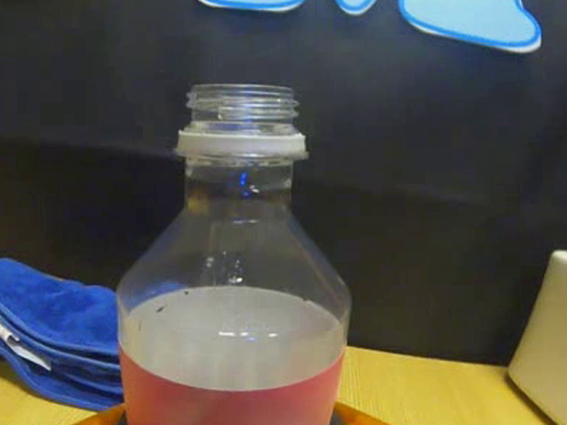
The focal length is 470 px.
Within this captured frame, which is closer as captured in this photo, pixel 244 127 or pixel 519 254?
pixel 244 127

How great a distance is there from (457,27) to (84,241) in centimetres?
47.8

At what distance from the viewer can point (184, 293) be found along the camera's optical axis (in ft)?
0.316

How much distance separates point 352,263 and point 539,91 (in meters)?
0.282

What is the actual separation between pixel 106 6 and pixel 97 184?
23.3cm

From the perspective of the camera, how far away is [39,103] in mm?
465

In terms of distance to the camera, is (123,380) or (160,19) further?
(160,19)

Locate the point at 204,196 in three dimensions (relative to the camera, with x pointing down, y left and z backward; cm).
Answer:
(-0.4, 1.8, -10.3)

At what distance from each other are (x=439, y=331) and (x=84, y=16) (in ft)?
1.808

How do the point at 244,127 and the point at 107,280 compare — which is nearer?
the point at 244,127

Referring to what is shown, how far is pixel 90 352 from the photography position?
0.871 ft

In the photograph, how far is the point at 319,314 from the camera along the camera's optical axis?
102 millimetres

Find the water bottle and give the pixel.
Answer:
(233, 362)

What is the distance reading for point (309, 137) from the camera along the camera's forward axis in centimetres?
43.8

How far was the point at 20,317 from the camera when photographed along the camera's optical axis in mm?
294

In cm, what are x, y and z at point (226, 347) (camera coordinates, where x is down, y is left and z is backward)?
(3.2, 1.1, -9.1)

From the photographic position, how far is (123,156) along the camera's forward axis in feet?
1.518

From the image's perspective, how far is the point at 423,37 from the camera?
1.362 ft
